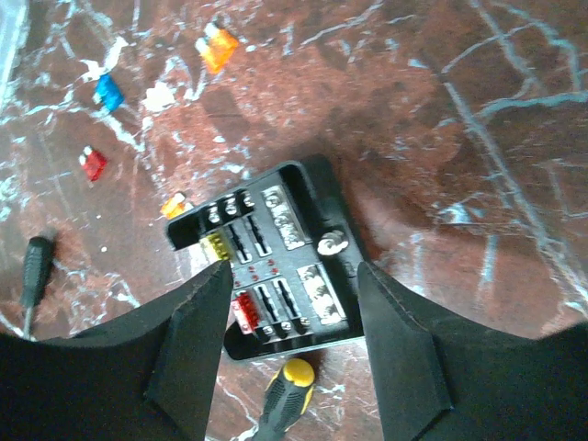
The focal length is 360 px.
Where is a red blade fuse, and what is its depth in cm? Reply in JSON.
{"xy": [93, 161], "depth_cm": 23.6}
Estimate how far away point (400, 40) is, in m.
0.149
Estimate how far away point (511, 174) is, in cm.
14.7
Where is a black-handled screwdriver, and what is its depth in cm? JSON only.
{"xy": [41, 247], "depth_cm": 26.8}
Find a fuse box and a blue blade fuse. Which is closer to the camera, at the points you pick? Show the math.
Fuse box: at (285, 230), depth ≈ 16.4 cm
Blue blade fuse: at (108, 94), depth ≈ 21.5 cm
Compare the depths: 16.4 < 21.5
Answer: fuse box
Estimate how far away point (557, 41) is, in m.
0.129
